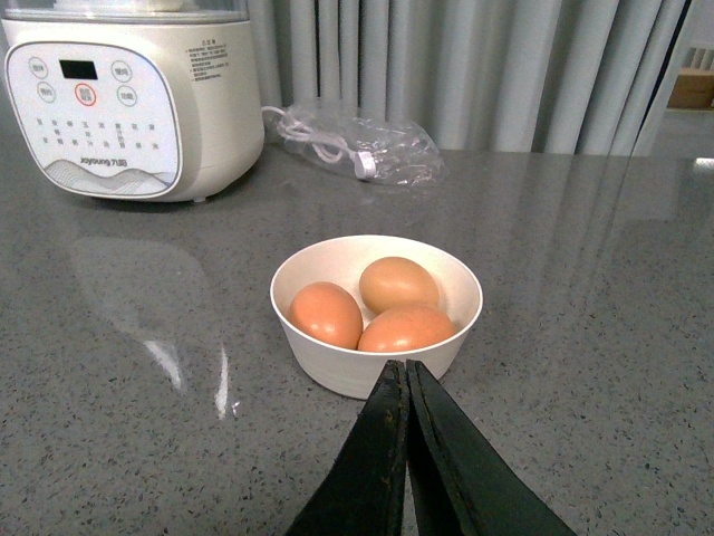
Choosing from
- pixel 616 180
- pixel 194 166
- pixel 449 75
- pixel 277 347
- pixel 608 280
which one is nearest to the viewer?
pixel 277 347

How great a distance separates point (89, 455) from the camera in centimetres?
21.0

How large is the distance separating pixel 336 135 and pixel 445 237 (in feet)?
0.755

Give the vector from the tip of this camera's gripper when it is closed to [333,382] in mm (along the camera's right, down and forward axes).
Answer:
(-21, 35, 133)

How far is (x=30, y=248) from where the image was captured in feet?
1.236

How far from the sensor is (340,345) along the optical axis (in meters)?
0.233

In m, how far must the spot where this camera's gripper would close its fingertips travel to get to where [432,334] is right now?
0.130

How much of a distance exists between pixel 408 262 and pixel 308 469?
13.6 cm

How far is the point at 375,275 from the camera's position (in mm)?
280

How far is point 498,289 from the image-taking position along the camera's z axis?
0.338m

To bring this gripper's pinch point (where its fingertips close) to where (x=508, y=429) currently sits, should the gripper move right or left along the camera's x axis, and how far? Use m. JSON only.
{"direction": "right", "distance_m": 0.069}

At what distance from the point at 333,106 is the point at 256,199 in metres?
0.190

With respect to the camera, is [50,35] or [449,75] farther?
[449,75]

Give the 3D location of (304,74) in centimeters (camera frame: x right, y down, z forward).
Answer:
(-7.5, -27.5, 61.1)

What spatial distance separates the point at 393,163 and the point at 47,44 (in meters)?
0.339

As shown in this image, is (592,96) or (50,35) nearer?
(50,35)

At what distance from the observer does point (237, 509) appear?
0.622 ft

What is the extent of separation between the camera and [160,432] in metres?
0.221

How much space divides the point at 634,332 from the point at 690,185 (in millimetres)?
363

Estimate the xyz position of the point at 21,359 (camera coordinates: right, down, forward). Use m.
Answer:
(-0.202, 0.051, 0.264)

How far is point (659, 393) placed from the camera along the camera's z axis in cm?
25.0

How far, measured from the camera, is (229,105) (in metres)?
0.428

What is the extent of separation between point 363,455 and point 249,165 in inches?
18.70

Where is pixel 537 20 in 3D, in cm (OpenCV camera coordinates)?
(23.1, -32.6, 56.7)

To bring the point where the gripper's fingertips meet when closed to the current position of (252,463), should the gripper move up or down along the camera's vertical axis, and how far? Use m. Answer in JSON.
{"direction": "down", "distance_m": 0.067}

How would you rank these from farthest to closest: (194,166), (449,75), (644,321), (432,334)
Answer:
(449,75) > (194,166) > (644,321) > (432,334)

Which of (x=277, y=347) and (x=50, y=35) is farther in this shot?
(x=50, y=35)
